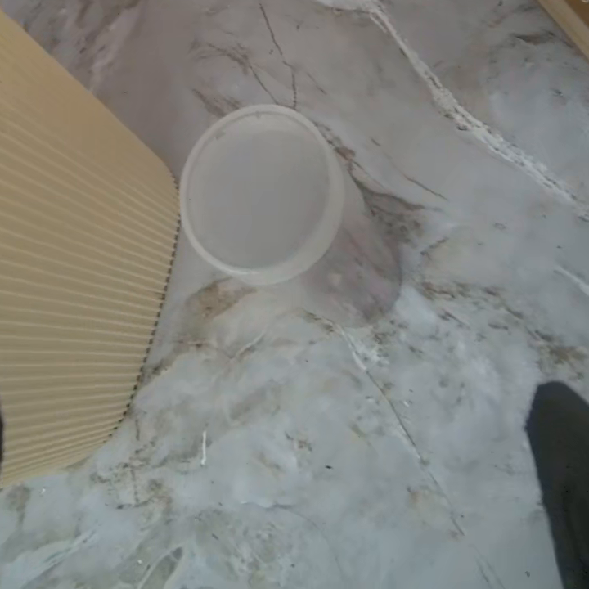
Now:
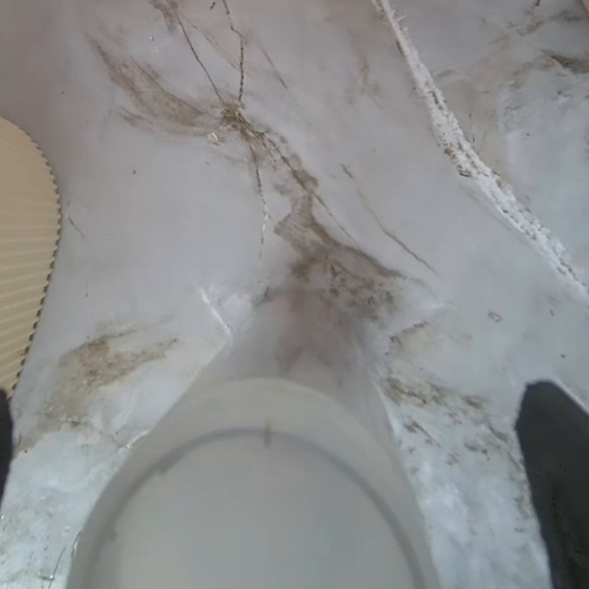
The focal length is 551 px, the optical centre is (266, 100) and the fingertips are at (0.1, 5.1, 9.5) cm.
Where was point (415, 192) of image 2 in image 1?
[426, 147]
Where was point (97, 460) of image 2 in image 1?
[216, 370]
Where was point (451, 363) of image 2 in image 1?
[470, 265]
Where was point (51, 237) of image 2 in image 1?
[174, 218]
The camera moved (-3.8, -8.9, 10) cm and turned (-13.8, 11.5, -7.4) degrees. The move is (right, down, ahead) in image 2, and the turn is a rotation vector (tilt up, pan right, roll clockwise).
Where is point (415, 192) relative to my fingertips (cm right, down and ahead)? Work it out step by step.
Same point in image 1: (426, 147)
Lens distortion: small
Corrected for the turn = (426, 147) rotated by (13.8, -11.5, 7.4) degrees = (313, 27)
Shift in y = 27 − 192 = -165 px
Pixels from centre = 27 − 100 = -73 px
Depth = (focal length × move down − pixels from centre × move ahead) ÷ shift = (551 × (-8.9) − (-73) × 10) ÷ (-165) = (-4903.9 − (-730)) ÷ (-165) = -4173.9 ÷ (-165) = 25.3 cm
Right of the camera ≈ 6.8 cm
Down from the camera ≈ 3.9 cm
Offset = (right, down, depth) − fingertips = (6.8, 3.9, 25.3) − (0.1, 5.1, 9.5) = (6.7, -1.2, 15.8) cm
Between the fingers? no
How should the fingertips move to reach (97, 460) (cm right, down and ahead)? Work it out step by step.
Same point in image 1: (216, 370)
Lens distortion: small
Corrected for the turn = (216, 370) rotated by (13.8, -11.5, 7.4) degrees = (84, 213)
Shift in y = 213 − 460 = -247 px
Pixels from centre = 213 − 100 = 113 px
Depth = (focal length × move down − pixels from centre × move ahead) ÷ shift = (551 × (-8.9) − 113 × 10) ÷ (-247) = (-4903.9 − 1130) ÷ (-247) = -6033.9 ÷ (-247) = 24.4 cm
Right of the camera ≈ -7.5 cm
Down from the camera ≈ 14.9 cm
Offset = (right, down, depth) − fingertips = (-7.5, 14.9, 24.4) − (0.1, 5.1, 9.5) = (-7.6, 9.8, 14.9) cm
Between the fingers? no
